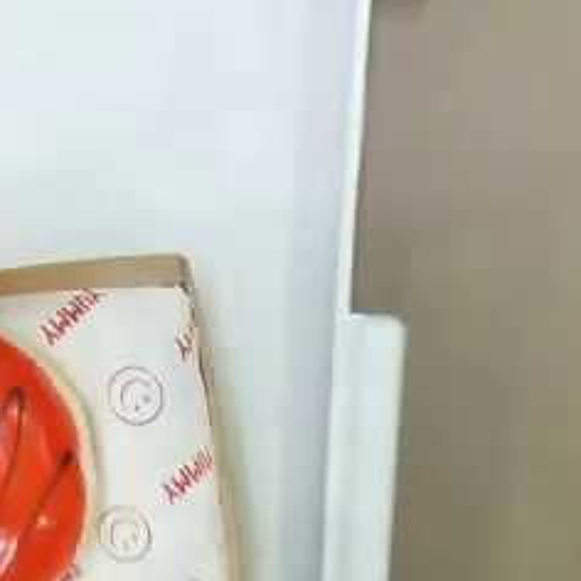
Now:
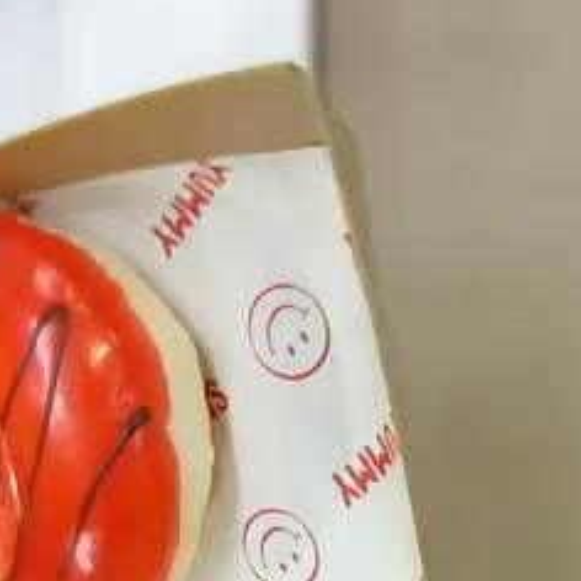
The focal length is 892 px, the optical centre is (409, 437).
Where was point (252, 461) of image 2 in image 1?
moved
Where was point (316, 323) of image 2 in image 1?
moved
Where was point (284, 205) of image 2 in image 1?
moved
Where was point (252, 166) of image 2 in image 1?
moved
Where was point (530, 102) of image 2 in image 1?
out of view
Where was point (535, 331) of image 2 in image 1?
out of view
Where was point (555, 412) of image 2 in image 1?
out of view
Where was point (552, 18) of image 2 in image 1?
out of view
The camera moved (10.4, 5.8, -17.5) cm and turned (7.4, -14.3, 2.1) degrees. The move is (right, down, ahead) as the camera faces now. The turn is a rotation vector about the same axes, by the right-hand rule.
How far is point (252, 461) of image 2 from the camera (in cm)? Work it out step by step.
Same point in image 1: it moved, so can't triangulate
Depth by eye: about 17.0 cm
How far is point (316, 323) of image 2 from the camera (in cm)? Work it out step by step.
Same point in image 1: it moved, so can't triangulate
Depth by eye: about 15.8 cm
